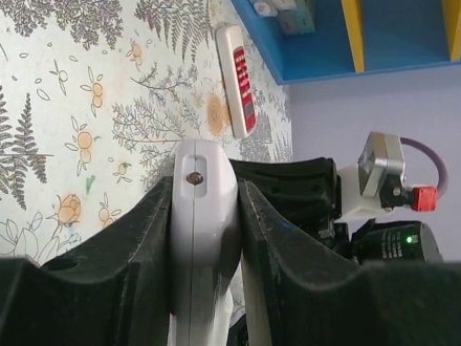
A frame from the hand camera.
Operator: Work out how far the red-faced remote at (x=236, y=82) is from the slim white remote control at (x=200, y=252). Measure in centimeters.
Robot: About 37.8 centimeters
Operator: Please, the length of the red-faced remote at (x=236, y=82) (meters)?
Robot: About 0.132 meters
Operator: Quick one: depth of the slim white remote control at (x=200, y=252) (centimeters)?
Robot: About 11.1 centimeters
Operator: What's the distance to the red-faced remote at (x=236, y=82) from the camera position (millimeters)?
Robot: About 475 millimeters
